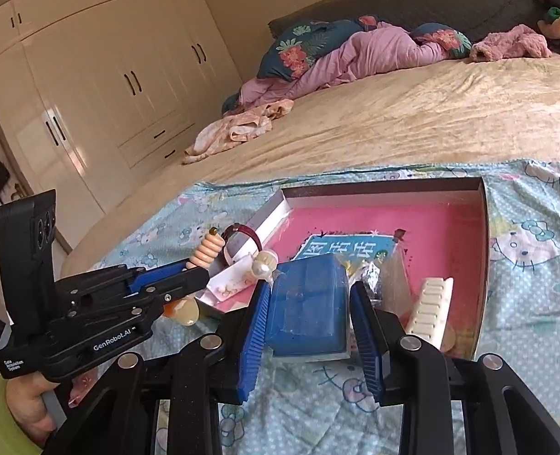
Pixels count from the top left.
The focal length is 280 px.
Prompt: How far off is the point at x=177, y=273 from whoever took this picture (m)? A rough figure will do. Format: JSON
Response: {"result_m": 0.20}

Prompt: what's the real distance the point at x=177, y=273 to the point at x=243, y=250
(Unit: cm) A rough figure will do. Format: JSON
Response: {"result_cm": 19}

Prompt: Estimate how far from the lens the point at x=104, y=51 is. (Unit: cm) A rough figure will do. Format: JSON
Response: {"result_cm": 167}

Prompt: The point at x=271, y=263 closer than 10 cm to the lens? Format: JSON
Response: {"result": false}

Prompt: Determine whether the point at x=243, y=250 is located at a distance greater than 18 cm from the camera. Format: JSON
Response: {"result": true}

